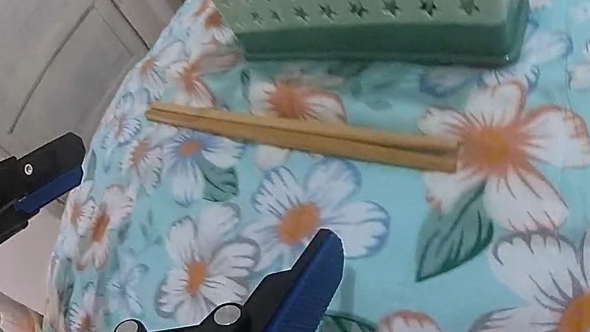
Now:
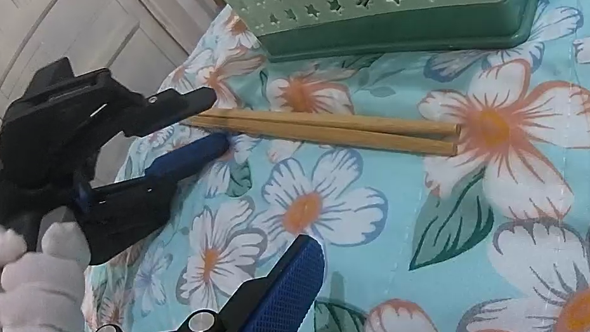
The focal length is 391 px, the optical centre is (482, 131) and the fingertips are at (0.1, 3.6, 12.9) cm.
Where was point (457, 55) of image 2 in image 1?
[450, 71]
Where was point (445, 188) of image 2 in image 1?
[447, 203]
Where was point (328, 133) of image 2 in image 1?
[319, 142]
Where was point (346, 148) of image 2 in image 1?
[340, 160]
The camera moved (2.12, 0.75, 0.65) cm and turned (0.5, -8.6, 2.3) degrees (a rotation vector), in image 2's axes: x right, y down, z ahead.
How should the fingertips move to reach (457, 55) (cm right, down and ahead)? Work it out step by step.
Same point in image 1: (450, 71)
Lens distortion: small
Corrected for the turn = (450, 71) rotated by (-0.5, 8.6, -2.3) degrees = (506, 75)
Shift in x = 506 − 457 = 49 px
Pixels from centre = 506 − 482 = 24 px
Depth = (focal length × move right − pixels from centre × move ahead) ÷ shift = (391 × 2.12 − 24 × 0.65) ÷ 49 = (828.92 − 15.6) ÷ 49 = 813.32 ÷ 49 = 16.6 cm
Right of the camera = (x − centre x) × depth ÷ focal length = (457 − 482) × 16.6 ÷ 391 = -1.1 cm
Down from the camera = (y − centre y) × depth ÷ focal length = (55 − 131) × 16.6 ÷ 391 = -3.2 cm
From the fingertips = (right, down, depth) − fingertips = (-1.1, -3.2, 16.6) − (0.1, 3.6, 12.9) = (-1.2, -6.8, 3.7) cm
If I closed now, would that point be between the fingertips? no
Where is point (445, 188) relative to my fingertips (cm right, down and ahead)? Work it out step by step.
Same point in image 1: (447, 203)
Lens distortion: small
Corrected for the turn = (447, 203) rotated by (-0.5, 8.6, -2.3) degrees = (509, 207)
Shift in x = 509 − 445 = 64 px
Pixels from centre = 509 − 482 = 27 px
Depth = (focal length × move right − pixels from centre × move ahead) ÷ shift = (391 × 2.12 − 27 × 0.65) ÷ 64 = (828.92 − 17.55) ÷ 64 = 811.37 ÷ 64 = 12.7 cm
Right of the camera = (x − centre x) × depth ÷ focal length = (445 − 482) × 12.7 ÷ 391 = -1.2 cm
Down from the camera = (y − centre y) × depth ÷ focal length = (188 − 131) × 12.7 ÷ 391 = 1.9 cm
From the fingertips = (right, down, depth) − fingertips = (-1.2, 1.9, 12.7) − (0.1, 3.6, 12.9) = (-1.3, -1.7, -0.2) cm
If I closed now, would that point be between the fingertips? maybe
